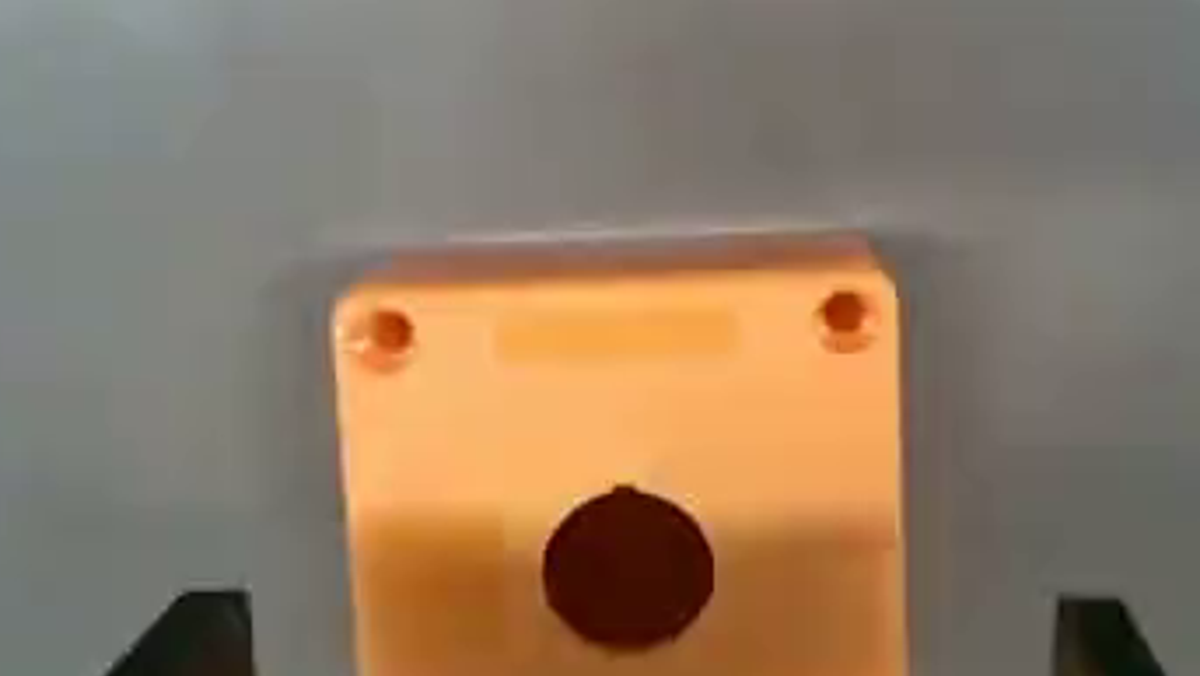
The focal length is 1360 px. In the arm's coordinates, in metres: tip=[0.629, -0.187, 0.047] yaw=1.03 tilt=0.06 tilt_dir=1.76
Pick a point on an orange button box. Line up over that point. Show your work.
Orange button box: pixel (617, 548)
Going straight down, the gripper lands at: (666, 556)
Offset right in the image ~ -0.006 m
Offset up in the image ~ 0.002 m
Image right, in the arm's axes = (cos(yaw), sin(yaw)) = (cos(1.03), sin(1.03)) = (0.515, 0.857)
Image up, in the arm's axes = (-sin(yaw), cos(yaw)) = (-0.857, 0.515)
Move = offset right * image right + offset up * image up = -0.006 * (0.515, 0.857) + 0.002 * (-0.857, 0.515) = (-0.005, -0.004) m
Target = tip + move = (0.629, -0.187) + (-0.005, -0.004) = (0.624, -0.191) m
Length of the move = sqrt((-0.005)**2 + (-0.004)**2) = 0.006 m
Already lined up (within 0.02 m)? 0.006 < 0.02, so yes
